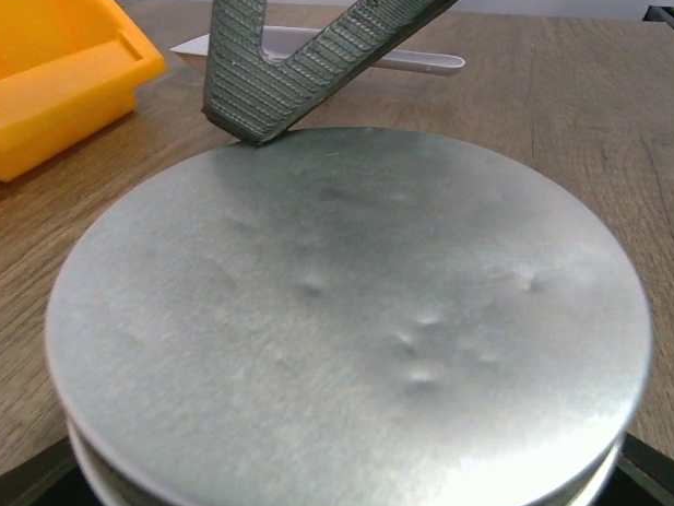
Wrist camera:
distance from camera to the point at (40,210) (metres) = 0.195
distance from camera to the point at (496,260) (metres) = 0.062
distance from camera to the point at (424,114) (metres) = 0.266
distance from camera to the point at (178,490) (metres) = 0.042
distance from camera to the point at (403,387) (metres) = 0.049
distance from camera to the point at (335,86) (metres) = 0.088
